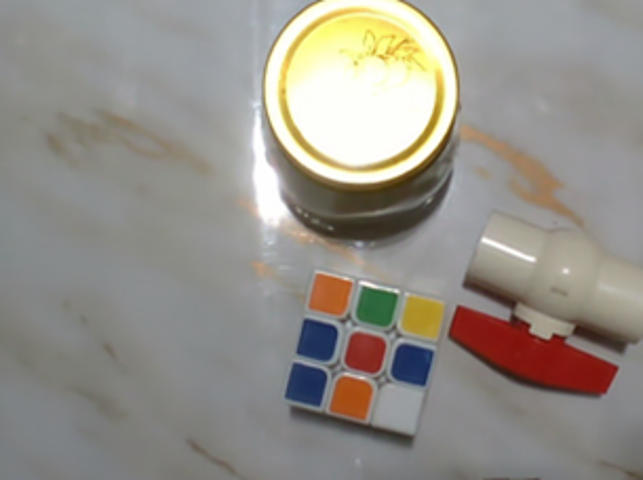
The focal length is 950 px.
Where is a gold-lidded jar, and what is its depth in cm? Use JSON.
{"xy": [363, 106], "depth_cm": 34.3}
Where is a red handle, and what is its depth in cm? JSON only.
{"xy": [532, 354], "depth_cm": 40.8}
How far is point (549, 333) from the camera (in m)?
0.40
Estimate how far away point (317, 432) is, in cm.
42.2
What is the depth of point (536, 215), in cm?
42.6
